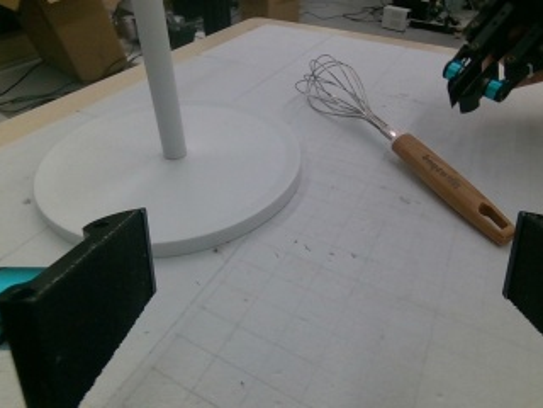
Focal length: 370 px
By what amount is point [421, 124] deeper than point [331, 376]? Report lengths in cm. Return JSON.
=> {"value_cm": 19.7}
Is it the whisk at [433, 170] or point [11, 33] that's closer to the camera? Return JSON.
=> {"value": "whisk at [433, 170]"}
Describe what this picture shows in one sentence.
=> A wire whisk with a wooden handle lies on a white tabletop beside a round white base with an upright pole, with black gripper jaws at the edges of the view and cardboard boxes and cables in the background.
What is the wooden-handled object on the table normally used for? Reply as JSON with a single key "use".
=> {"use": "beating or mixing ingredients such as eggs, cream or batter"}
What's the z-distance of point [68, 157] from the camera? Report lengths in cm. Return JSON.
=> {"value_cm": 31.0}
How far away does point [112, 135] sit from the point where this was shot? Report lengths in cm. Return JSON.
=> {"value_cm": 33.8}
